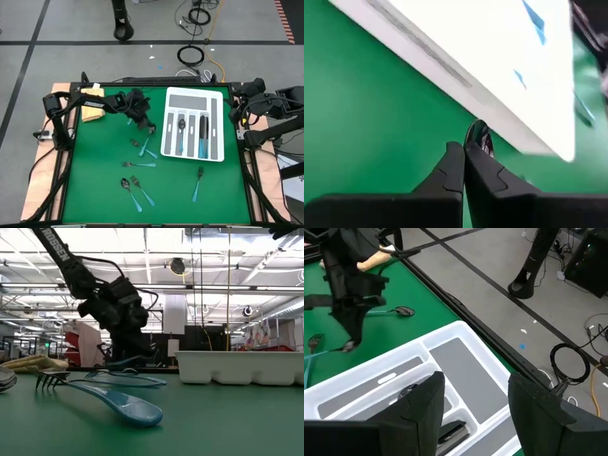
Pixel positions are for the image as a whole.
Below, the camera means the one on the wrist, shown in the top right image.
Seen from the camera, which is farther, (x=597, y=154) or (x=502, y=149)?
(x=597, y=154)

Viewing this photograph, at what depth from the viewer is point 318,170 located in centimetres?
10.8

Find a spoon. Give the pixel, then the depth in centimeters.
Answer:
[479, 135], 11.5 centimeters

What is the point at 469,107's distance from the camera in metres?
0.189

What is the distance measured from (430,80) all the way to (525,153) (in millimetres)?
135

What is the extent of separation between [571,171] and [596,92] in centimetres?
27.5

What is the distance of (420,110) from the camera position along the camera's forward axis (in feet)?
0.538

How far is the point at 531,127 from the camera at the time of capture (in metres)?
0.175

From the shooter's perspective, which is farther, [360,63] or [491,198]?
[360,63]

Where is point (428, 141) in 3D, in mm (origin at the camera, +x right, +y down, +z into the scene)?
(-22, 22, 161)

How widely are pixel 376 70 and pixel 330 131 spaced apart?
0.178 ft

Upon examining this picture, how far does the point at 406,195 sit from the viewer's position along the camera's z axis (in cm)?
3.5

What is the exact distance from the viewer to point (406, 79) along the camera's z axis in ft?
0.532

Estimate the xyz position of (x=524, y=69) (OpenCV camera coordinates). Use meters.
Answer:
(0.089, -0.058, 0.276)

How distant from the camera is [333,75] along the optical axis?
4.96 inches

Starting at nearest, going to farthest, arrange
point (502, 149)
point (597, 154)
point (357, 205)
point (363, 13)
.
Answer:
1. point (357, 205)
2. point (363, 13)
3. point (502, 149)
4. point (597, 154)

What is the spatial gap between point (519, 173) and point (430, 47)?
16.9 centimetres

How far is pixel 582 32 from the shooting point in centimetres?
52.4
